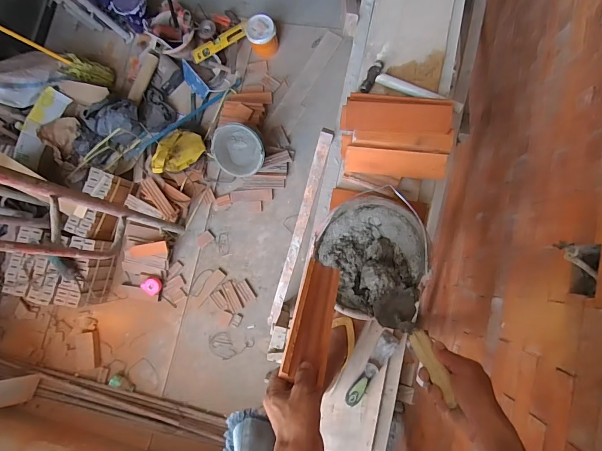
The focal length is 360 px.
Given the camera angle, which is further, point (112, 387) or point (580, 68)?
point (112, 387)

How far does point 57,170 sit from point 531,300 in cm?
234.2

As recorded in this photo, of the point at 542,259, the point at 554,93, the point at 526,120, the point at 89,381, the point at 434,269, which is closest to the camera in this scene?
the point at 542,259

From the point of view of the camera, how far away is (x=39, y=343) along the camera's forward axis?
77.40 inches

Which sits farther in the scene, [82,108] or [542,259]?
[82,108]

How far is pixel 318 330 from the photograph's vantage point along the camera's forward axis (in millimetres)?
546

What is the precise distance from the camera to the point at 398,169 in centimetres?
84.6

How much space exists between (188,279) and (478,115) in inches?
63.09

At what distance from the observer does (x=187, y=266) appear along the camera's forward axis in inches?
76.36

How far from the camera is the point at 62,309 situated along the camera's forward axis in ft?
6.547

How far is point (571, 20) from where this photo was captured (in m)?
0.884

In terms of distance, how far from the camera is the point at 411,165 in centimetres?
83.2

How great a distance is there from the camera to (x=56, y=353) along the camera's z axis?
1.958m

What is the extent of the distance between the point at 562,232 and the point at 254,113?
1530mm

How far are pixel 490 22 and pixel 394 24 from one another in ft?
2.973

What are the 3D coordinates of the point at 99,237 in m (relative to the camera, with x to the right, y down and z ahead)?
(-1.039, 0.062, 1.834)

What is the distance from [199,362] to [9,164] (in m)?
1.439

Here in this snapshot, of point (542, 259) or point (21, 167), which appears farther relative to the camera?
point (21, 167)

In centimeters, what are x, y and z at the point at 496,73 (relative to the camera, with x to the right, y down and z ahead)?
(75.8, -59.2, 137.9)

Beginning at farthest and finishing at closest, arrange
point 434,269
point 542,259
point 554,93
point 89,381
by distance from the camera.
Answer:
point 89,381, point 434,269, point 554,93, point 542,259

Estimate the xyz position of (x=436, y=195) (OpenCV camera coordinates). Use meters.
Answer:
(0.517, -0.113, 1.356)

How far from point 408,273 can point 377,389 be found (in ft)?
1.002

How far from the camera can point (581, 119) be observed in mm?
759
